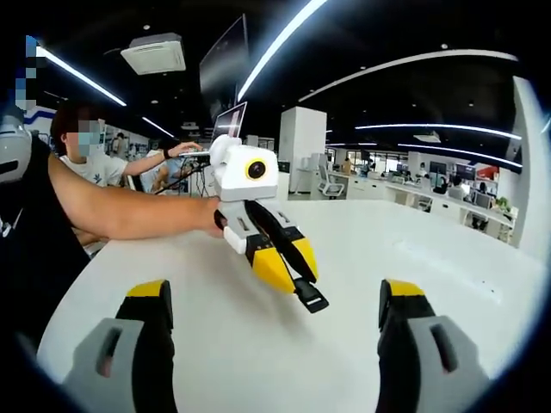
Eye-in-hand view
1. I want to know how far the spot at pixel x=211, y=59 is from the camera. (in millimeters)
760 mm
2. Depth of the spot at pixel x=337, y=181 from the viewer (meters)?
3.374 m
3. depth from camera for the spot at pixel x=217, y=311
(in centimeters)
16.0 cm
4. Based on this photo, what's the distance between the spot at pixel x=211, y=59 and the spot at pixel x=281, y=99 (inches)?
157.2 in
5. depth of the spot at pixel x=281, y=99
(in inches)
165.4 in
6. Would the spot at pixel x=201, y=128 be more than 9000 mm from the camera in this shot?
No
